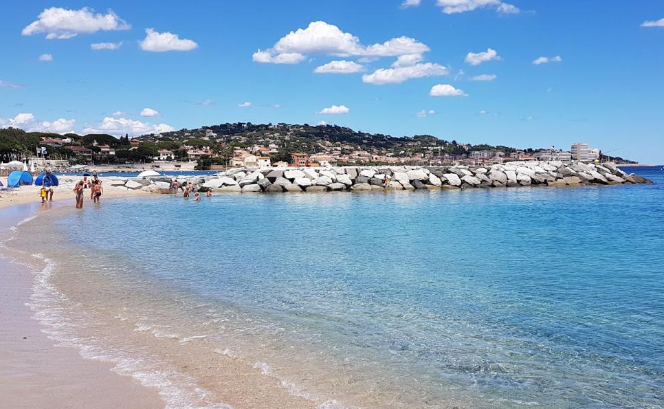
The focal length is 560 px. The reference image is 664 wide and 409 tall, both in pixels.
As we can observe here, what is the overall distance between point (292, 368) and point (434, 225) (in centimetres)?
1860

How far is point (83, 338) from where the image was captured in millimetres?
8069

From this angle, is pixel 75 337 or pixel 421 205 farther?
pixel 421 205

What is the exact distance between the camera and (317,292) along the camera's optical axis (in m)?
11.2

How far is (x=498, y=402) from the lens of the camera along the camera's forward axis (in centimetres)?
550

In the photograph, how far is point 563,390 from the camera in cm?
578

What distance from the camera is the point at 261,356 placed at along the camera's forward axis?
7.22 meters

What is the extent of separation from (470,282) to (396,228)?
1157cm

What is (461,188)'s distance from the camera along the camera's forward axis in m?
57.8

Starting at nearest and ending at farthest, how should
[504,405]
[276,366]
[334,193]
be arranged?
[504,405] < [276,366] < [334,193]

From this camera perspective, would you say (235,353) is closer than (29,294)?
Yes

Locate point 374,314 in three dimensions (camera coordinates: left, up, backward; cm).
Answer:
(-71, -182, -929)

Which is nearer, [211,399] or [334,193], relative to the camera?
[211,399]

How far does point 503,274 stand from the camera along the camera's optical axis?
42.1 feet

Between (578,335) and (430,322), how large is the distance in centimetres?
218

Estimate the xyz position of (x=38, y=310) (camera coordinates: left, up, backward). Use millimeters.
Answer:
(4895, -1780, -9834)

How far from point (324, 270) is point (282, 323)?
5.00 m

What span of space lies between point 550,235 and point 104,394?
58.6 ft

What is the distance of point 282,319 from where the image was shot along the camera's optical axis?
9.12 m

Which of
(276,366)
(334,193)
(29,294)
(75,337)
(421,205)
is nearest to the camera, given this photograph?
(276,366)

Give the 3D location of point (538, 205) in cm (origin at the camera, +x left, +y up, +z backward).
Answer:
(-1354, -5, -3599)

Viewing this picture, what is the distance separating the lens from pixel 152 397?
19.1ft

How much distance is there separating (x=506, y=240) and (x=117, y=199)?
3635 cm
